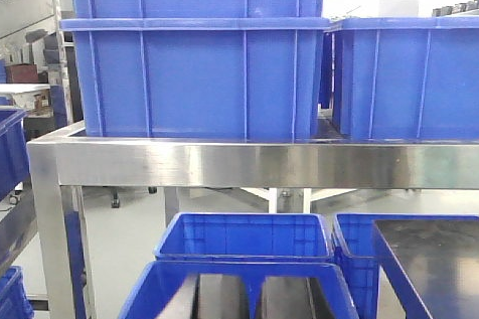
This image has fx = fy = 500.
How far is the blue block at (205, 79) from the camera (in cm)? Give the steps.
Actual size ≈ 32.5 cm
Edge pixels: (80, 79), (318, 79)
Size in pixels = 318 - 80 = 238 px
Distance from the camera = focal length × actual size / size in pixels = 500 × 32.5 / 238 = 68.3 cm
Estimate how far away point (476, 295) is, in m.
0.470
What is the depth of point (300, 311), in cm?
9.9
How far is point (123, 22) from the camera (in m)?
0.639
